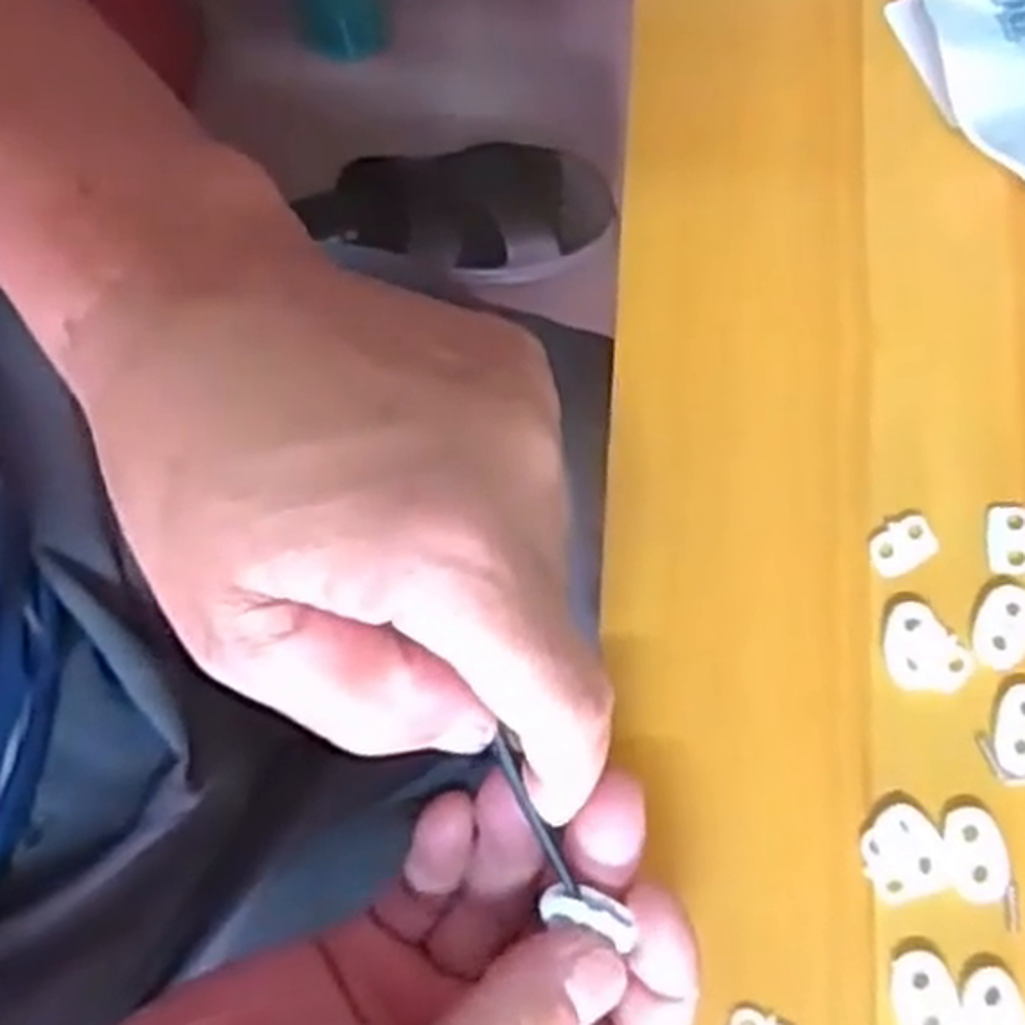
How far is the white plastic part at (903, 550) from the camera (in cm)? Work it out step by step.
Edge pixels: (869, 561), (934, 532)
Physical size ~ 2.0 cm
Size in the image = sqrt((934 - 869)**2 + (561 - 532)**2) = 71 px
Focal length ~ 1240 px
Depth = focal length * physical size / size in the image = 1240 * 2.0 / 71 = 34.9 cm
